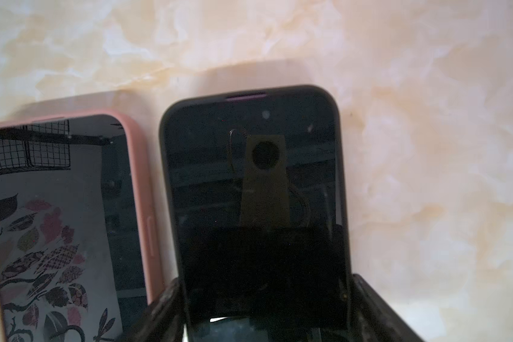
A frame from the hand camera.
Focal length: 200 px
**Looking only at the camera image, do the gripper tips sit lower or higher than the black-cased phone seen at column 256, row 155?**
Lower

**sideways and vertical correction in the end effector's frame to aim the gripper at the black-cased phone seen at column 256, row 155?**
Left by 0.3 cm / up by 5.4 cm

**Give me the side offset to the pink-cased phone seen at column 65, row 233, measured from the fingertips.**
Left by 9.0 cm

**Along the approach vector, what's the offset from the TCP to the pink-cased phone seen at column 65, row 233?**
Roughly 0.9 cm

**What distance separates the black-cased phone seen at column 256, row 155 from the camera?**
Roughly 8.8 cm

